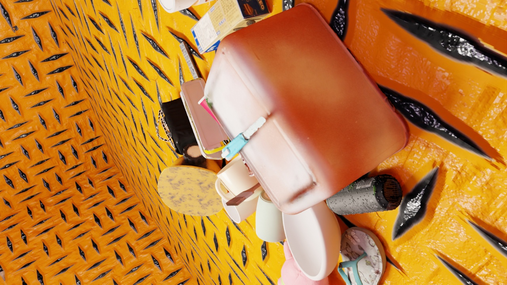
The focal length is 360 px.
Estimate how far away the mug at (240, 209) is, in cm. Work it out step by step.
Opposite edges: (222, 201), (259, 194)
Physical span ≈ 9.9 cm
Apparent span = √((259 − 222)² + (201 − 194)²) = 38 px
Depth = focal length × physical span ÷ apparent span = 360 × 9.9 ÷ 38 = 93.8 cm
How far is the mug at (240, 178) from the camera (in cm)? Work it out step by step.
Opposite edges: (226, 200), (257, 179)
Physical span ≈ 8.9 cm
Apparent span = √((257 − 226)² + (200 − 179)²) = 37 px
Depth = focal length × physical span ÷ apparent span = 360 × 8.9 ÷ 37 = 86.6 cm
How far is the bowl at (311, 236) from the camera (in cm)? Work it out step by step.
Opposite edges: (305, 210), (326, 277)
Physical span ≈ 13.7 cm
Apparent span = √((326 − 305)² + (277 − 210)²) = 70 px
Depth = focal length × physical span ÷ apparent span = 360 × 13.7 ÷ 70 = 70.5 cm
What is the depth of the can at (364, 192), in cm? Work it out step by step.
Opposite edges: (326, 199), (402, 190)
Physical span ≈ 12.1 cm
Apparent span = √((402 − 326)² + (199 − 190)²) = 77 px
Depth = focal length × physical span ÷ apparent span = 360 × 12.1 ÷ 77 = 56.6 cm
